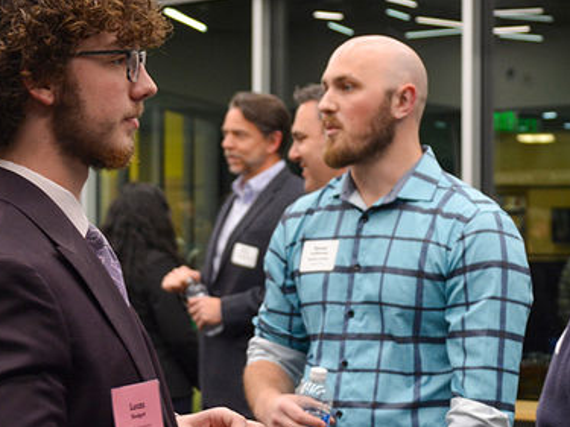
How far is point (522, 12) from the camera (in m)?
5.66
